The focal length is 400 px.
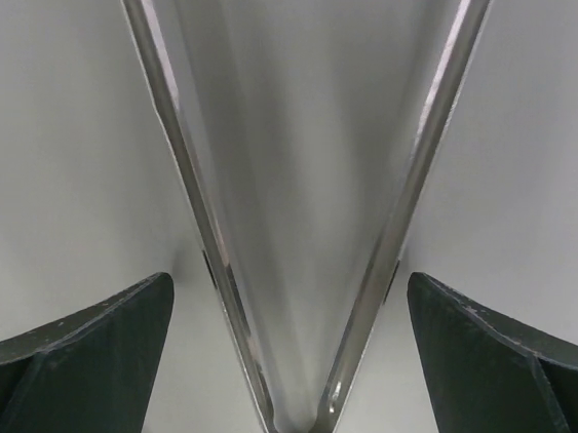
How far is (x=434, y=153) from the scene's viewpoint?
13.7 cm

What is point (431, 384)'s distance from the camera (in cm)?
12.3

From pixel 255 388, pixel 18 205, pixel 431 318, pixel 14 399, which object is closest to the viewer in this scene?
pixel 14 399

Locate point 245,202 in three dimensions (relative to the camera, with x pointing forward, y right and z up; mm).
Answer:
(143, -15, 5)

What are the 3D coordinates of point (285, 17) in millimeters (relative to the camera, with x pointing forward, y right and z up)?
(124, -1, 61)

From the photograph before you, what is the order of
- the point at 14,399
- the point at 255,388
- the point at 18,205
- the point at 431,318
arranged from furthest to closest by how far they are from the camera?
the point at 255,388, the point at 18,205, the point at 431,318, the point at 14,399

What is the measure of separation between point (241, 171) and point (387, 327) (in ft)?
0.276

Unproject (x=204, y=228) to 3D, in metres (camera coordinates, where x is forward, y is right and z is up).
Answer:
(0.146, -0.030, -0.004)

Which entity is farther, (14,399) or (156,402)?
(156,402)

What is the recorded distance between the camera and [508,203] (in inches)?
5.60

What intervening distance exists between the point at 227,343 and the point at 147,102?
9.6 cm

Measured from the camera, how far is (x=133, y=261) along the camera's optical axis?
5.91 inches

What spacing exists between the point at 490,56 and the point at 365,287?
3.53 inches

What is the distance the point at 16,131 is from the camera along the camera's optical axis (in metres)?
0.135

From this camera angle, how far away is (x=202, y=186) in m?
0.141

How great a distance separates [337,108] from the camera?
132mm

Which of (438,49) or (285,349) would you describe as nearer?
(438,49)

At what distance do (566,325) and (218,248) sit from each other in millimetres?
143

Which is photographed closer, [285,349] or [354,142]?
[354,142]

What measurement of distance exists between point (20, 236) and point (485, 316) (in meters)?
0.156

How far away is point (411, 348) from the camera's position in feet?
0.532

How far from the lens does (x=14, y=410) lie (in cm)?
6.6
